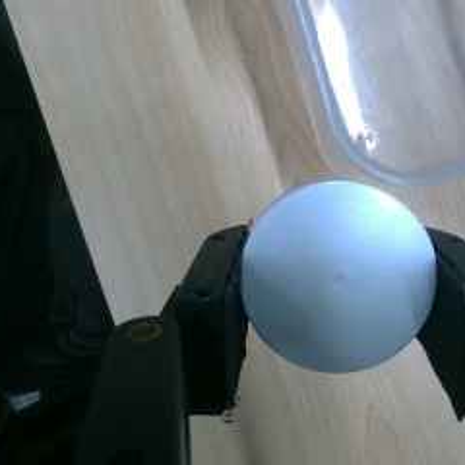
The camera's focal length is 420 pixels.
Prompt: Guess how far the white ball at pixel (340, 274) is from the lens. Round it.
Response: 8 cm

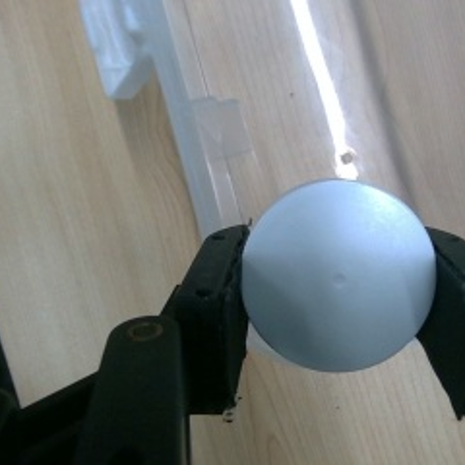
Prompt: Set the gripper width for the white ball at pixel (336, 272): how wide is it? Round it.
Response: 4 cm

